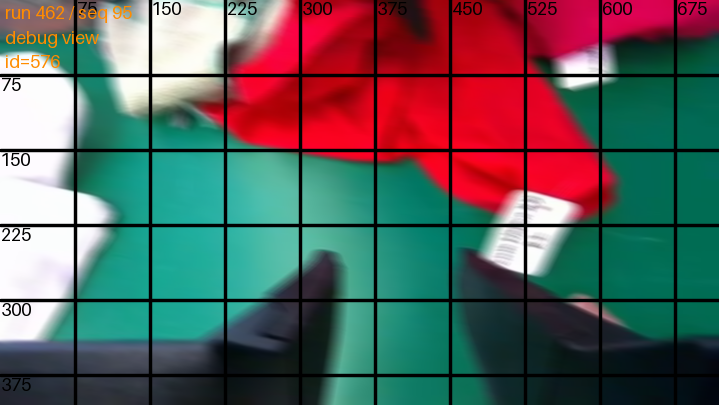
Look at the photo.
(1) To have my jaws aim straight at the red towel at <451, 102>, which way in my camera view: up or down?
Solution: Up.
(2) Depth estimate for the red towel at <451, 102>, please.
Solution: 23.8 cm.
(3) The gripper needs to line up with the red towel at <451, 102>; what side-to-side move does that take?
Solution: Right by 4.7 cm.
